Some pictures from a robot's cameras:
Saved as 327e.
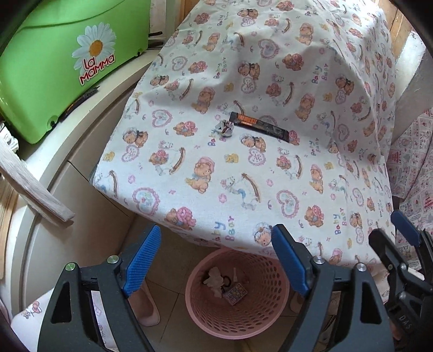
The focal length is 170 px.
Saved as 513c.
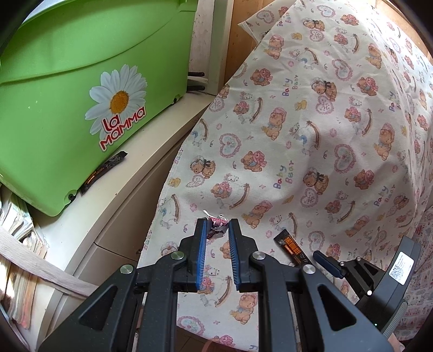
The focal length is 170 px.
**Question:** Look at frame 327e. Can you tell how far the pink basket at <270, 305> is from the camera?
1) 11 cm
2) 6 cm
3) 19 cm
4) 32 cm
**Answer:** 4)

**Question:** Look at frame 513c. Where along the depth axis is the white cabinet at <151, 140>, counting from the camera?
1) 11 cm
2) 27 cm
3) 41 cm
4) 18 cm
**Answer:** 2)

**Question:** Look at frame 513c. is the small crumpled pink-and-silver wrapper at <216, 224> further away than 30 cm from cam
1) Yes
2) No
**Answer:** 2)

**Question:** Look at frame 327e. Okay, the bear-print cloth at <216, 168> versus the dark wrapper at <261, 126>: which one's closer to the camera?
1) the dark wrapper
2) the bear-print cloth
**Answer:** 2)

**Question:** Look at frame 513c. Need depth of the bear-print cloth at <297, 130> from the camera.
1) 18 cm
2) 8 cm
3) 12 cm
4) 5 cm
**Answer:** 1)

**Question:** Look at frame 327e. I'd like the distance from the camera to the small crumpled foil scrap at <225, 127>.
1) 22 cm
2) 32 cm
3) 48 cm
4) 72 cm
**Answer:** 1)

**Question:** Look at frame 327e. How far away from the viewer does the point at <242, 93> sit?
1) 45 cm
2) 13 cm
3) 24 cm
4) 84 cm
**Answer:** 3)

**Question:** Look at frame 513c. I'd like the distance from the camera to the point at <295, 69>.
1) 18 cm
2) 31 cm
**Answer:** 1)

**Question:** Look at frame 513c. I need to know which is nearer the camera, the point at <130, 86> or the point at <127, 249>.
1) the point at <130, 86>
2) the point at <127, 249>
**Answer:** 1)

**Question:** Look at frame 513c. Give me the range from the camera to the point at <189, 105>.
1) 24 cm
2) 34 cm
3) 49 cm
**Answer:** 2)

